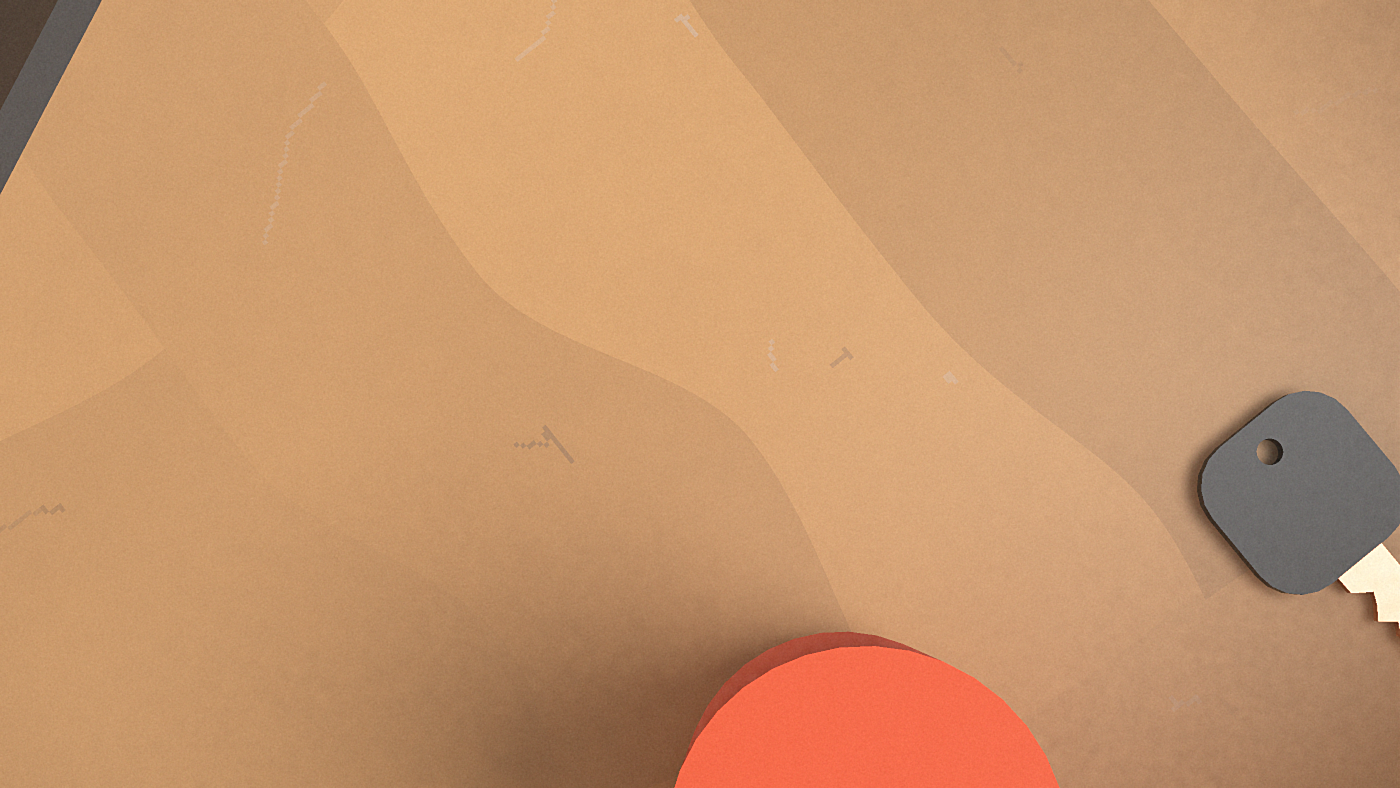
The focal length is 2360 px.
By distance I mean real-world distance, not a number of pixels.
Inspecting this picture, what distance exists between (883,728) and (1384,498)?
4.39 inches

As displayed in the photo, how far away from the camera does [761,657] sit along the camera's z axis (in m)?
0.34

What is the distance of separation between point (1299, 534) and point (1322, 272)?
0.133 ft

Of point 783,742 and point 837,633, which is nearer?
point 783,742

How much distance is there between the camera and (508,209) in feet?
1.20

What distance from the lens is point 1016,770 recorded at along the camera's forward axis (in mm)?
282

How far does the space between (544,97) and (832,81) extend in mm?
45

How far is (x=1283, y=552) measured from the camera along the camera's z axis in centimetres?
35.5

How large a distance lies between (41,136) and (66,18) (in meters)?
0.16

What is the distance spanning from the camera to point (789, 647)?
1.085 feet

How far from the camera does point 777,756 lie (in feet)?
0.93

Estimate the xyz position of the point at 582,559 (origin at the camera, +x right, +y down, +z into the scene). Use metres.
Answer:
(-0.018, 0.025, 0.361)

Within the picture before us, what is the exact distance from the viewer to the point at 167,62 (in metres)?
0.37

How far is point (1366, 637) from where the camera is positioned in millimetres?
357

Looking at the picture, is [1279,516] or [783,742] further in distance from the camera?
[1279,516]

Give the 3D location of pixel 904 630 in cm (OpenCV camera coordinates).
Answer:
(3.1, 3.6, 35.9)

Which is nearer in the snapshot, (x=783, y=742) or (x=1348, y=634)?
(x=783, y=742)

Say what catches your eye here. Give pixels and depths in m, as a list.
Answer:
- key (1308, 502): 0.356 m
